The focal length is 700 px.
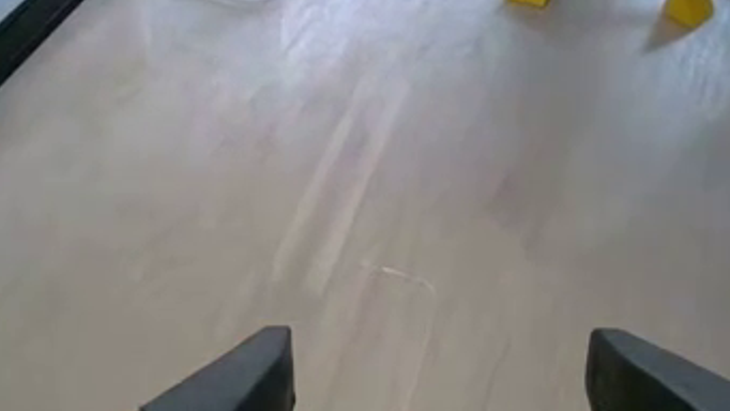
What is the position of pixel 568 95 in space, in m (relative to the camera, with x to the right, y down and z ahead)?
(0.132, -0.071, 0.456)

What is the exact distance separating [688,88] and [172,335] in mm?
362

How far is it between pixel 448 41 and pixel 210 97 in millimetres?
167

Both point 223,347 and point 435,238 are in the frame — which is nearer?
point 223,347

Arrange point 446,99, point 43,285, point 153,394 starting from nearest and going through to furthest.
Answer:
point 153,394 → point 43,285 → point 446,99

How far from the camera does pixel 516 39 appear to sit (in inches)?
19.25

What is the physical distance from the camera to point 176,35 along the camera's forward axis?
1.580 feet

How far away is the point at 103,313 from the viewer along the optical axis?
1.135ft

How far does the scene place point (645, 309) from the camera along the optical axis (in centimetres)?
35.8

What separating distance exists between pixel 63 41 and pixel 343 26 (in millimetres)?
192

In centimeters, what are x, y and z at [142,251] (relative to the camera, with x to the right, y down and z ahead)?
(-12.0, 2.5, 37.0)

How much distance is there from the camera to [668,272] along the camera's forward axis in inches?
14.63

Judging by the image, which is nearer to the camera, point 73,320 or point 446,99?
point 73,320

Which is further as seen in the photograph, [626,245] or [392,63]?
[392,63]

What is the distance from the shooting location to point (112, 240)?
37.4cm

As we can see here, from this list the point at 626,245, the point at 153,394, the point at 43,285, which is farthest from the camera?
the point at 626,245

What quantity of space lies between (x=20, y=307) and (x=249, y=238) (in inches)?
4.77

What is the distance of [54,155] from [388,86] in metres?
0.210

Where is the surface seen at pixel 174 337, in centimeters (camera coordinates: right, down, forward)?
(-9.5, 6.5, 33.9)

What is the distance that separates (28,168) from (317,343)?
0.676 feet

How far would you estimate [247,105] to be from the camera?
441mm

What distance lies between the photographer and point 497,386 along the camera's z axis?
32.8 cm

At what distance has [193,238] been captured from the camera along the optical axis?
0.376 m
